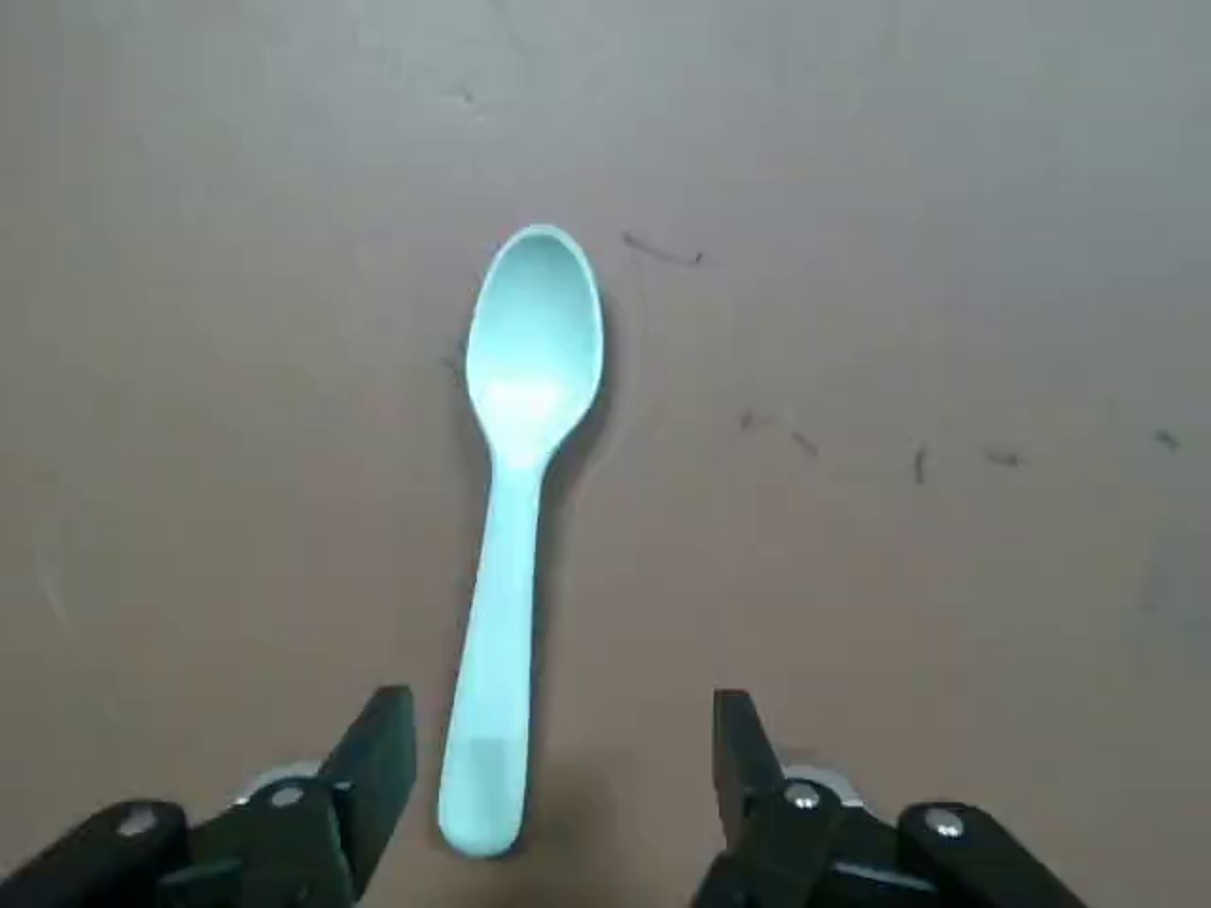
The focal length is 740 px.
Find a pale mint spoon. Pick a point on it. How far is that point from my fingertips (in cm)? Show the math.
Where the fingertips would meet: at (567, 713), depth: about 15.6 cm
Pale mint spoon: at (515, 509), depth: about 17.5 cm
Ahead = object depth - fingertip depth = 17.5 - 15.6 = 1.9 cm
Right of the fingertips: about -1.3 cm
Down from the fingertips: about -4.2 cm
Straight-line distance = sqrt(ahead^2 + right^2 + down^2) = sqrt(1.9^2 + (-1.3)^2 + (-4.2)^2) = 4.8 cm
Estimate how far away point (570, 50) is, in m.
0.178
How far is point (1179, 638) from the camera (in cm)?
16.9
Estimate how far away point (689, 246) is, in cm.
17.7
